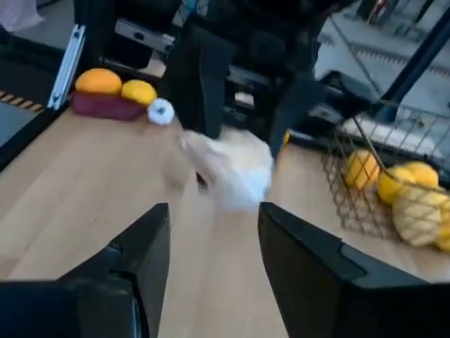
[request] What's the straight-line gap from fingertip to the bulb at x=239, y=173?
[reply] 5.0 centimetres
